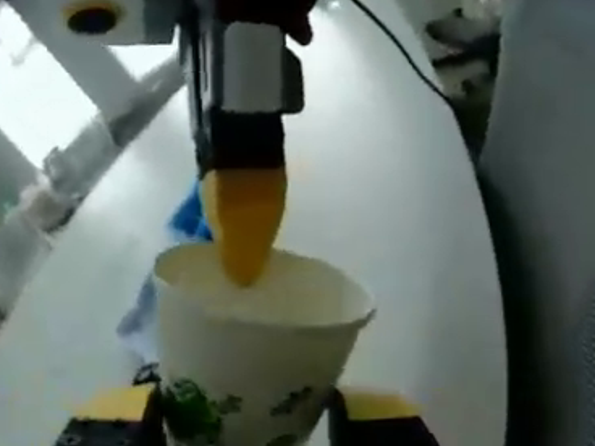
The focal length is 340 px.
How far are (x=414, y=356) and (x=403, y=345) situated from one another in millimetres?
13

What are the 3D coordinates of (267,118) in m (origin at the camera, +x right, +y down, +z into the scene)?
(-0.009, -0.035, 0.111)

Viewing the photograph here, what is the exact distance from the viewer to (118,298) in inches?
18.49

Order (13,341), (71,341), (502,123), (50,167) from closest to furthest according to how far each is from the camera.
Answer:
(502,123), (71,341), (13,341), (50,167)

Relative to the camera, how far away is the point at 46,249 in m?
1.82

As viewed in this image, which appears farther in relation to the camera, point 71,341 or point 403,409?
point 71,341

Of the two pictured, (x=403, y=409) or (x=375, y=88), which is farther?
(x=375, y=88)

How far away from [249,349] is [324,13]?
1.55 m

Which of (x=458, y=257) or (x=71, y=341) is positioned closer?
(x=458, y=257)

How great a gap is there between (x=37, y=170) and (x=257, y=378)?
16.331 ft

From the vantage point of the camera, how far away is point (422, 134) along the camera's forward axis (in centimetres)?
38.8

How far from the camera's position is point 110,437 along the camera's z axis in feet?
0.19

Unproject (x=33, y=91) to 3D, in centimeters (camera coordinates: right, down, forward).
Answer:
(-276.4, -151.0, 269.1)

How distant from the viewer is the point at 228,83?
10.1 centimetres

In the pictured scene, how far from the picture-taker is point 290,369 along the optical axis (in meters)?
0.08

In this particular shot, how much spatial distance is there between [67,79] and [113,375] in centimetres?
337.9

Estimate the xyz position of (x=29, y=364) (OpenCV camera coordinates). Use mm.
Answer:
(-509, 274, 472)

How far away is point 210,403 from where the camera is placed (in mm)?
80

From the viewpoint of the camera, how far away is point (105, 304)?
1.551ft

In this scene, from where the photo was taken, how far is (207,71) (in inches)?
4.06

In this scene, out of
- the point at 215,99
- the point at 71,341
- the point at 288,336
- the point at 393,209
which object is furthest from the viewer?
the point at 71,341

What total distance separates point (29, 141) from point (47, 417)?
14.262 ft

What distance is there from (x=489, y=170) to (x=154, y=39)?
28.1cm
